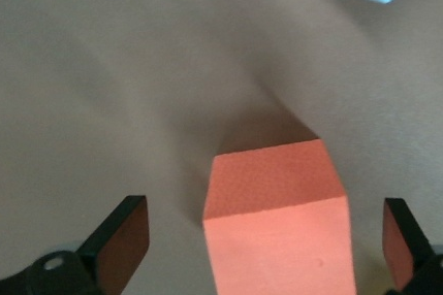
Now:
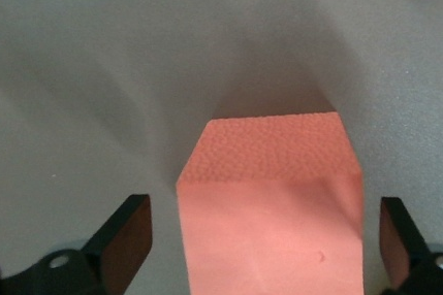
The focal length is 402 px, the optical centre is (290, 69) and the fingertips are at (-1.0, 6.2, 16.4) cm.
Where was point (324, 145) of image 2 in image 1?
[314, 173]
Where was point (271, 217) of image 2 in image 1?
[278, 236]
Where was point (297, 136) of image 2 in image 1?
[291, 166]
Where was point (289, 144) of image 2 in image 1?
[286, 174]
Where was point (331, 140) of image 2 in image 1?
[319, 167]
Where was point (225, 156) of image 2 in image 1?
[236, 190]
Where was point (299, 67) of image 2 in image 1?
[285, 106]
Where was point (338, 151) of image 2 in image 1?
[325, 176]
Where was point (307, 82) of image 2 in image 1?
[292, 116]
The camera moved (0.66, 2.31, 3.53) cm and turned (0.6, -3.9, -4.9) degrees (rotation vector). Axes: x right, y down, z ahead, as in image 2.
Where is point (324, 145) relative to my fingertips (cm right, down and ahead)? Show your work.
Same point in image 1: (314, 173)
Lens distortion: small
Without the rotation = (314, 173) rotated by (-0.6, 3.9, 4.9) degrees = (332, 181)
Shift in y = 181 - 145 = 36 px
Pixels from centre = 181 - 69 = 112 px
Depth = (focal length * move down - pixels from centre * move ahead) / shift = (402 * 2.31 - 112 * 3.53) / 36 = (928.62 - 395.36) / 36 = 533.26 / 36 = 14.8 cm
Right of the camera = (x - centre x) * depth / focal length = (324 - 290) * 14.8 / 402 = 1.3 cm
Down from the camera = (y - centre y) * depth / focal length = (145 - 69) * 14.8 / 402 = 2.8 cm
From the fingertips = (right, down, depth) - fingertips = (1.3, 2.8, 14.8) - (-1.0, 6.2, 16.4) = (2.3, -3.4, -1.6) cm
Would closing now pinch that exact spot? no
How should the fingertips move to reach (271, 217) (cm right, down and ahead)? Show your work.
Same point in image 1: (278, 236)
Lens distortion: small, but the point shifts too little to triangulate reliably
Estimated depth ~ 13.1 cm
Right of the camera = (x - centre x) * depth / focal length = (271 - 290) * 13.1 / 402 = -0.6 cm
Down from the camera = (y - centre y) * depth / focal length = (217 - 69) * 13.1 / 402 = 4.8 cm
From the fingertips = (right, down, depth) - fingertips = (-0.6, 4.8, 13.1) - (-1.0, 6.2, 16.4) = (0.4, -1.4, -3.3) cm
Would closing now pinch that exact spot? maybe
